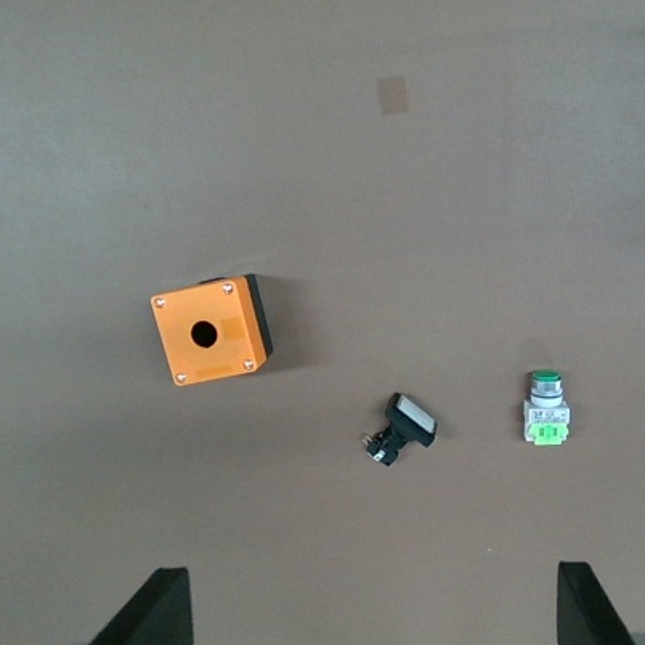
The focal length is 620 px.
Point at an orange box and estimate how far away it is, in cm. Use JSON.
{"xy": [214, 332], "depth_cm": 51.4}
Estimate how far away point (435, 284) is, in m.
0.56
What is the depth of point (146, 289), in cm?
56.0
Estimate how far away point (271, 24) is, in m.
0.51
